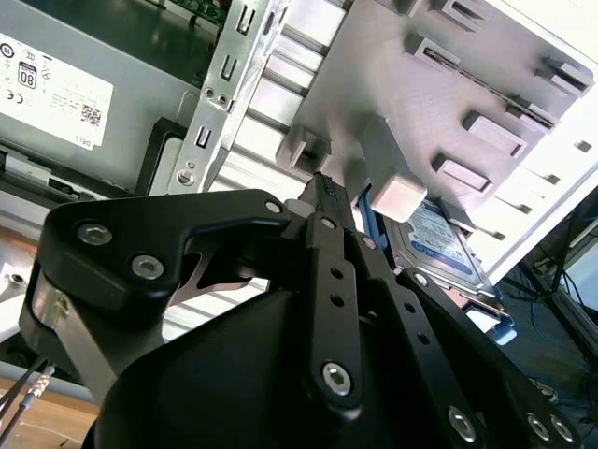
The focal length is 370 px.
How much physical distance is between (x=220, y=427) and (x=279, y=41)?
1.058ft

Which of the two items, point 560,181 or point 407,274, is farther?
point 560,181

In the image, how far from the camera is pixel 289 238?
0.375 ft

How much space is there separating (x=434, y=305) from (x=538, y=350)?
6.485ft

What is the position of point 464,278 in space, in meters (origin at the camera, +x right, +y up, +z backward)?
(0.126, -0.043, -0.278)

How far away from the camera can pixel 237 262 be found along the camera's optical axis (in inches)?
4.42

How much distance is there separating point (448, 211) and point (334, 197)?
24.8cm

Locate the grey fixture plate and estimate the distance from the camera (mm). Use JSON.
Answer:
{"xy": [374, 76], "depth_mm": 326}

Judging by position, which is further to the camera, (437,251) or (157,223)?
(437,251)

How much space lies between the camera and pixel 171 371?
6.1cm

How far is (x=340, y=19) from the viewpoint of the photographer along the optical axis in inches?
12.11

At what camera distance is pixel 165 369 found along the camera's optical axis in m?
0.061

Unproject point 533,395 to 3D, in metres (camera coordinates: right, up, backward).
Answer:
(0.057, -0.042, -0.088)

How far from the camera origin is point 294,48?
1.054ft

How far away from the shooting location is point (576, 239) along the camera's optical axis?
3.637 ft

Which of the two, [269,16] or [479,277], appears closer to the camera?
[269,16]

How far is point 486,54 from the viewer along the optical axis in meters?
0.310

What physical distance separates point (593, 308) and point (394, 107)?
1.526m
